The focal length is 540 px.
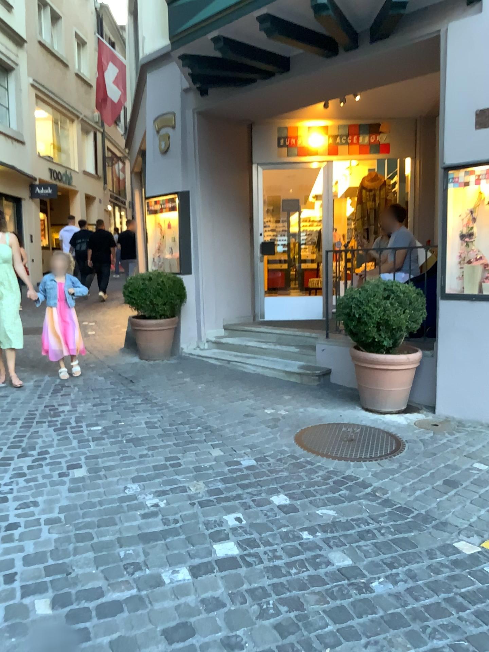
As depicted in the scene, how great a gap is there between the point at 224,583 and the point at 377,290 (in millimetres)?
2623

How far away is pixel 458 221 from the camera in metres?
4.15

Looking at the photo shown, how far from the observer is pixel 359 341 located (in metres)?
4.31

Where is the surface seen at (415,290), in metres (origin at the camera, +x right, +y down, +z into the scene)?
(1.34, -0.22, 4.23)

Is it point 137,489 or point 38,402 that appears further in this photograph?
point 38,402

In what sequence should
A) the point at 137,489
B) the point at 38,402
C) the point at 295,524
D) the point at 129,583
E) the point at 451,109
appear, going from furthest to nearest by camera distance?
the point at 38,402 > the point at 451,109 > the point at 137,489 > the point at 295,524 > the point at 129,583

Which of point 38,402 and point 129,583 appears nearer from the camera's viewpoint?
point 129,583

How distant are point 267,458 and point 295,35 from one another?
11.4 feet

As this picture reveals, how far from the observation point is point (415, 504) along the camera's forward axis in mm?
2758

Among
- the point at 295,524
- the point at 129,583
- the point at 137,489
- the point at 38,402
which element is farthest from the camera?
the point at 38,402

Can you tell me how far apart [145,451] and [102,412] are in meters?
0.89

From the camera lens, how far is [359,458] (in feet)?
11.0

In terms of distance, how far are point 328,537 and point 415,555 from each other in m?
0.37

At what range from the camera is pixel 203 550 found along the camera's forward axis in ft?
7.57

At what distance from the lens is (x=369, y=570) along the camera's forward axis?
7.16 feet

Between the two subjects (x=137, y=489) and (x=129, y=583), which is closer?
(x=129, y=583)

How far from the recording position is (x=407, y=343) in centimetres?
460

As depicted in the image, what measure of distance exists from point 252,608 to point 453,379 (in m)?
2.78

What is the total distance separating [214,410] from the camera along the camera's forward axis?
430 cm

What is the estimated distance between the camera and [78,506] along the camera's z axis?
8.79 ft

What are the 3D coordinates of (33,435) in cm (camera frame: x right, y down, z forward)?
(-142, 79, 366)

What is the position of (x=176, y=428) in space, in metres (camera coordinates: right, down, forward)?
(-0.48, 0.77, 3.87)

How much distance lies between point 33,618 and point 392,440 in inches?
97.6
